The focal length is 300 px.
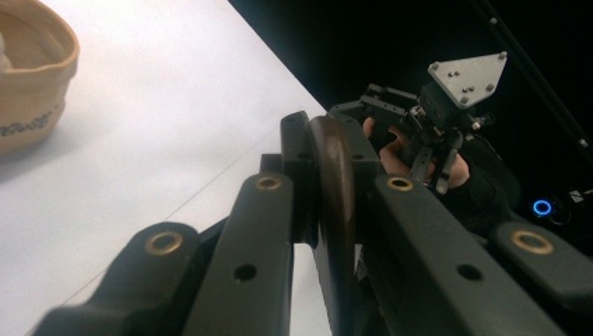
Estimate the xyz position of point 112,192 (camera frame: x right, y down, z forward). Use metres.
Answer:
(-0.142, 0.019, 0.232)

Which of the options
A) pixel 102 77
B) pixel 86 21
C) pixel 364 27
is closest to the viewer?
pixel 102 77

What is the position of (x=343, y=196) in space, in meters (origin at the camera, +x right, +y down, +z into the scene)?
(0.012, 0.008, 0.081)

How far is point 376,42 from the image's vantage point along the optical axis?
1.008 meters

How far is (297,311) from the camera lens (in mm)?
288

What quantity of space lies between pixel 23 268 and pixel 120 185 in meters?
0.080

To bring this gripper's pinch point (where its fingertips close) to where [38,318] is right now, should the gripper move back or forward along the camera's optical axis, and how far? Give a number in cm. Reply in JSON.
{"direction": "forward", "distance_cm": 6.1}

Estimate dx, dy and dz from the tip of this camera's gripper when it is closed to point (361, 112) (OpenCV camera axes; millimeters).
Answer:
(67, -57, 228)

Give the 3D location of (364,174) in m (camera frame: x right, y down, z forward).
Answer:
(0.020, 0.002, 0.088)

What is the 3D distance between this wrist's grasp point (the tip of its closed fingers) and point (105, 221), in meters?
0.185

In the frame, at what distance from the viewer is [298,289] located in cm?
30.3

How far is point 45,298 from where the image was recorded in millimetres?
174

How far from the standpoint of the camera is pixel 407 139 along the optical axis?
0.324m

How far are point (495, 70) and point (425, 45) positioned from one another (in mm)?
852

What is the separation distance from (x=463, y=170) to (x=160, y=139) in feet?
1.057

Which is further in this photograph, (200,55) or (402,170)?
(200,55)

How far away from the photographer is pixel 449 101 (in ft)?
0.914

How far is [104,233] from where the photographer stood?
0.698 ft

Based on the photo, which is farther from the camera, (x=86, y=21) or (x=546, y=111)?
(x=546, y=111)

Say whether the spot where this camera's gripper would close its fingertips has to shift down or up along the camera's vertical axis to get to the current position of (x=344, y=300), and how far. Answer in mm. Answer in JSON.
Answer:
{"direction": "down", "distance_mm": 40}

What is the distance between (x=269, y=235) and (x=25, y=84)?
17.9 centimetres

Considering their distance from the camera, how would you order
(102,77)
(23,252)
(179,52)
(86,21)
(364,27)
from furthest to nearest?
(364,27), (179,52), (86,21), (102,77), (23,252)

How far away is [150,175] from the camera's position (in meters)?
0.261

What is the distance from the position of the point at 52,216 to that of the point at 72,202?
0.015m

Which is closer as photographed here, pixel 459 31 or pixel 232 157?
pixel 232 157

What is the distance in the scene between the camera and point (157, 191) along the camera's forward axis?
25.8cm
